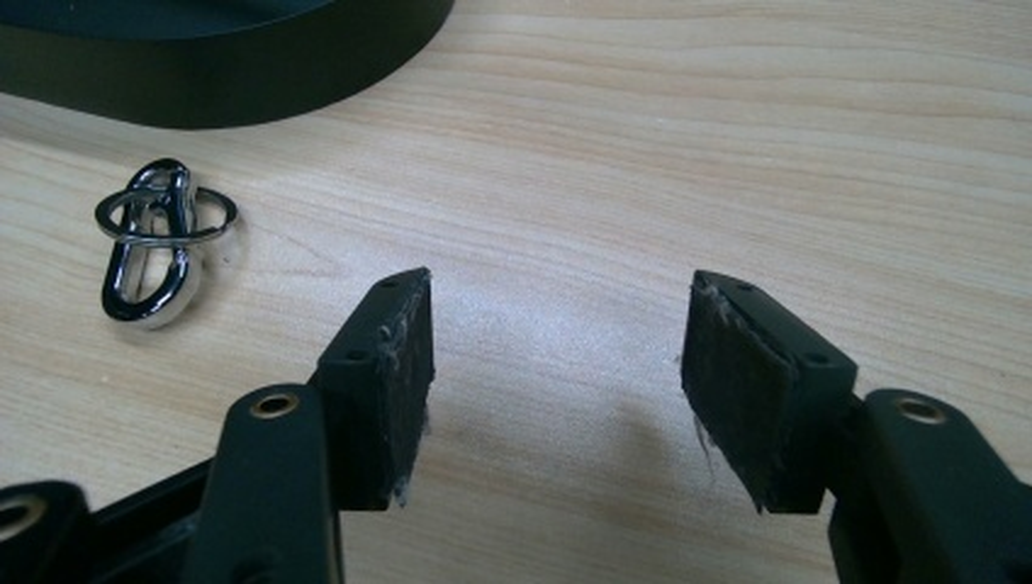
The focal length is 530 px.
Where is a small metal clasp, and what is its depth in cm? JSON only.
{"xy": [159, 200], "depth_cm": 13.2}
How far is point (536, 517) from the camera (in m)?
0.108
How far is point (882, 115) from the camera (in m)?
0.166
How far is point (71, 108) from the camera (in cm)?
15.6
